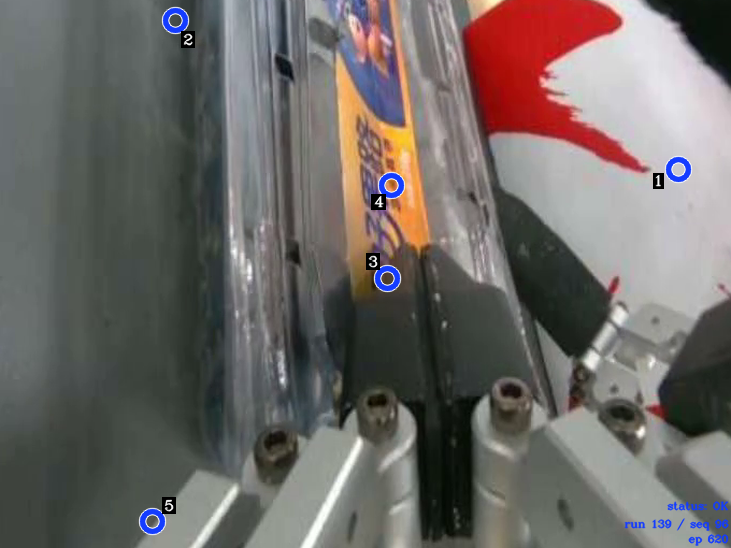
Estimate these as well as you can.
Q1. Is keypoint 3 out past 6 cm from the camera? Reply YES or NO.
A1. YES.

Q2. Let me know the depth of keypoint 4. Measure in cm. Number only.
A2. 15.4

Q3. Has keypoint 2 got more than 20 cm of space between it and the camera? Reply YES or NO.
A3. NO.

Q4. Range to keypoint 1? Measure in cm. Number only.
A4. 26.8

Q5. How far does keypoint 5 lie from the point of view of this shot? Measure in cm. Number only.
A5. 10.0

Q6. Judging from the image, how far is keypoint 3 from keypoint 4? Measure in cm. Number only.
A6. 2.4

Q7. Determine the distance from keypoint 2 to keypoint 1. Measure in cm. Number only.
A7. 25.2

